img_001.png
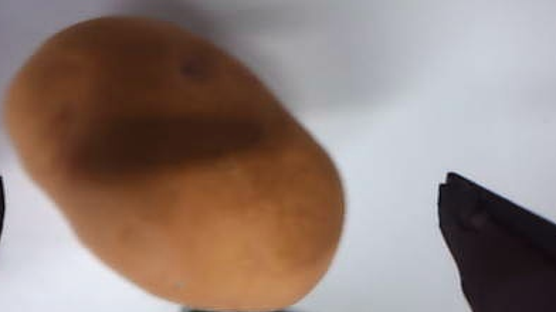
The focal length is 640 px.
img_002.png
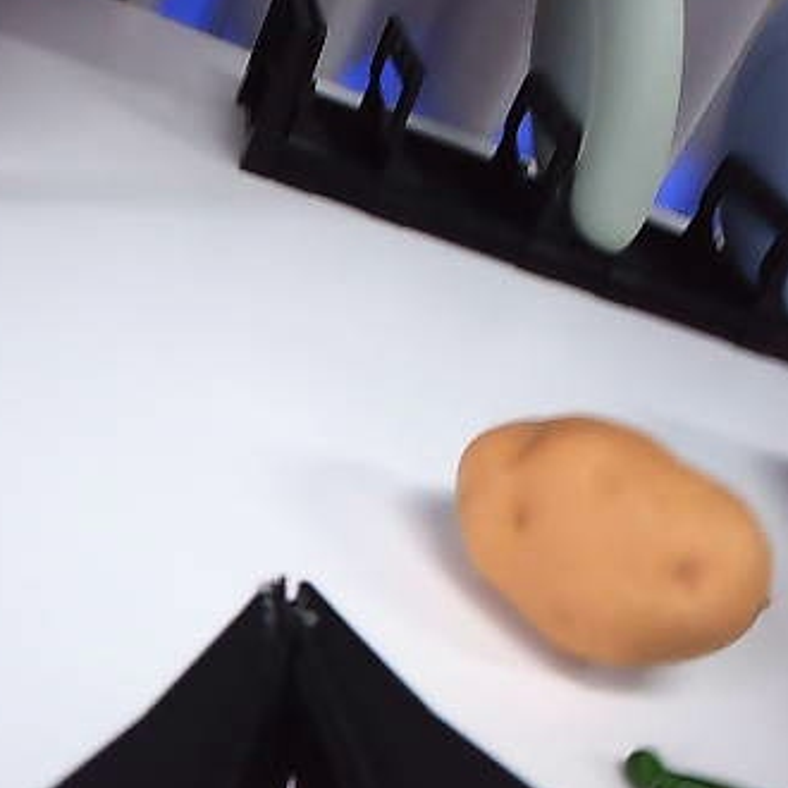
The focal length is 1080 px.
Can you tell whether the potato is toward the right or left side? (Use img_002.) Right
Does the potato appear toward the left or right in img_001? Left
